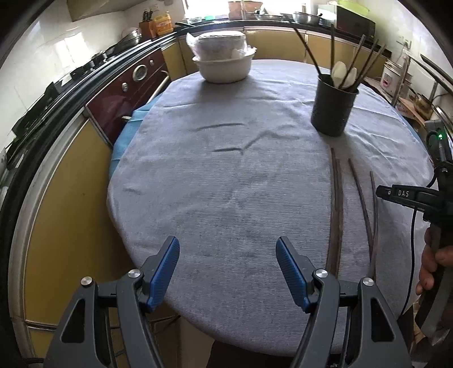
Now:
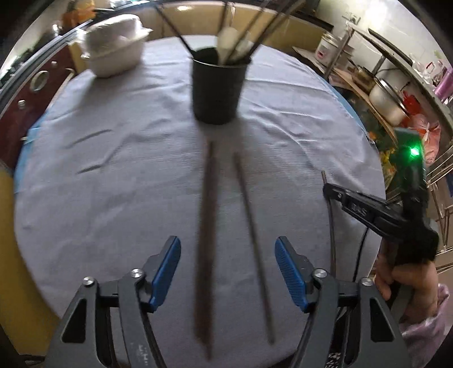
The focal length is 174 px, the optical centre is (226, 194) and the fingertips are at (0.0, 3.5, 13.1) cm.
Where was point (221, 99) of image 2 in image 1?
[338, 117]
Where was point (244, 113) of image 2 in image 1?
[348, 131]
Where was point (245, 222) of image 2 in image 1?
[360, 208]
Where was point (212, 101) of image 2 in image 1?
[332, 117]
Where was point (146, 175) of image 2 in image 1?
[285, 163]
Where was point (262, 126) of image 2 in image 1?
[362, 143]
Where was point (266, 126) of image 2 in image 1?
[364, 143]
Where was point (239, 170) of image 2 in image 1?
[353, 171]
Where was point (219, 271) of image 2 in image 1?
[345, 241]
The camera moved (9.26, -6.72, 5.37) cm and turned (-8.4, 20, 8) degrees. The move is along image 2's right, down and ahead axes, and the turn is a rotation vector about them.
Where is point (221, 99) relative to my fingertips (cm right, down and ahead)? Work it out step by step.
Same point in image 1: (338, 117)
Lens distortion: too large to triangulate
Estimated depth ≈ 20.7 cm
Right of the camera ≈ -0.7 cm
Down from the camera ≈ -12.6 cm
Offset = (right, down, depth) − fingertips = (-0.7, -12.6, 20.7) − (0.0, 3.5, 13.1) = (-0.7, -16.1, 7.6) cm
Between the fingers? no
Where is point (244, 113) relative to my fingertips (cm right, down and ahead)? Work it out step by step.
Same point in image 1: (348, 131)
Lens distortion: too large to triangulate
Estimated depth ≈ 26.7 cm
Right of the camera ≈ 3.0 cm
Down from the camera ≈ -13.5 cm
Offset = (right, down, depth) − fingertips = (3.0, -13.5, 26.7) − (0.0, 3.5, 13.1) = (3.0, -17.0, 13.6) cm
Between the fingers? no
